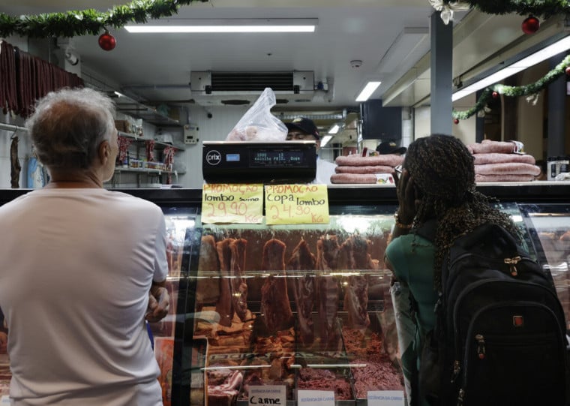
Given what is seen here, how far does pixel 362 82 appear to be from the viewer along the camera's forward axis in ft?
30.7

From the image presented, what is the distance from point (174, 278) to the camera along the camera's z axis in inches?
82.2

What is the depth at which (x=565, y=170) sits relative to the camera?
383 centimetres

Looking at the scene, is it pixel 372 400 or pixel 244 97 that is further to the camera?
pixel 244 97

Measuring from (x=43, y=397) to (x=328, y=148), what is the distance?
1527 cm

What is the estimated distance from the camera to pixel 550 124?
7.48 metres

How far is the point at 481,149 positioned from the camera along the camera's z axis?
2125 millimetres

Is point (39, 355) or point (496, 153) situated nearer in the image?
point (39, 355)

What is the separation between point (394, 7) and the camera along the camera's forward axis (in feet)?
17.5

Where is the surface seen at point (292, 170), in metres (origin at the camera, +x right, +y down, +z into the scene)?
(0.03, -0.14, 1.86)

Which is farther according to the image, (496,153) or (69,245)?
(496,153)

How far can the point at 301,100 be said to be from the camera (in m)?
8.18

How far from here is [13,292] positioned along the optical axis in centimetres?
114

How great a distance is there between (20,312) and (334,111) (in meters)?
11.1

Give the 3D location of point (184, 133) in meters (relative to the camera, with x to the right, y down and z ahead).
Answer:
(-2.68, -1.83, 11.54)

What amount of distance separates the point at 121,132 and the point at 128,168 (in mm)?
606

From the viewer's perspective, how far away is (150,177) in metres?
10.3

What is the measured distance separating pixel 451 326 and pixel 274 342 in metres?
1.14

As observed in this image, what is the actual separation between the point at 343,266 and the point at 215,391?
0.92 metres

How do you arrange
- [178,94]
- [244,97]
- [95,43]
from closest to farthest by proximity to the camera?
[95,43], [244,97], [178,94]

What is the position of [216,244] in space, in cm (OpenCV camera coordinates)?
(-37, 22, 231)

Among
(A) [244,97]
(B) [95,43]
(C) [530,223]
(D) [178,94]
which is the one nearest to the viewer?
(C) [530,223]

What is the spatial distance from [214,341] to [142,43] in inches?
224
